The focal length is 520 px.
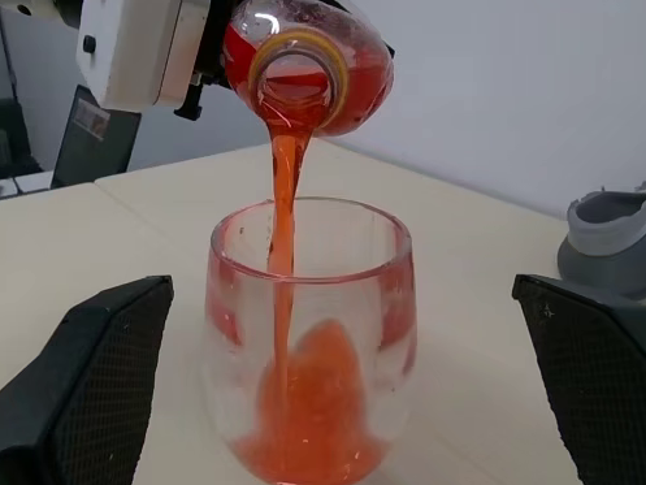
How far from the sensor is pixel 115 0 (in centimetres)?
15.3

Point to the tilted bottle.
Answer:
(306, 60)

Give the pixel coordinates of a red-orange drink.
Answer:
(286,203)

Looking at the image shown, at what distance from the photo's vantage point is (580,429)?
8.3 centimetres

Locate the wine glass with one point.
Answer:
[308, 332]

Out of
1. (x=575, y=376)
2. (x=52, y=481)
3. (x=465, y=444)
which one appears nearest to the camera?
(x=52, y=481)

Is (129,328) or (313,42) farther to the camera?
(313,42)

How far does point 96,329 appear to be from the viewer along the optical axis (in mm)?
69

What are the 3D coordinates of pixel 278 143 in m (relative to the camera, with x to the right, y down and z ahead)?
(-0.015, -0.033, 0.172)

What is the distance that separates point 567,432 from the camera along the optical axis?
8.6cm

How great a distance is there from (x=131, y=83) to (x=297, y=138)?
5.8 cm

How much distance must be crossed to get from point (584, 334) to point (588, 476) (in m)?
0.021

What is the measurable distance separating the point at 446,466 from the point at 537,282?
0.788 feet

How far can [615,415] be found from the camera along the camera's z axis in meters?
0.075

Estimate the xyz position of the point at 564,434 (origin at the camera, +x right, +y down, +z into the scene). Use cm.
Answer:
(4.0, 3.2, 8.6)

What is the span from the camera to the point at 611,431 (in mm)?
76

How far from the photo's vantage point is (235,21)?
0.532 feet

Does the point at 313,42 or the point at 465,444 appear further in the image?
the point at 465,444

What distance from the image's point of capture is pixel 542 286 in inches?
3.69
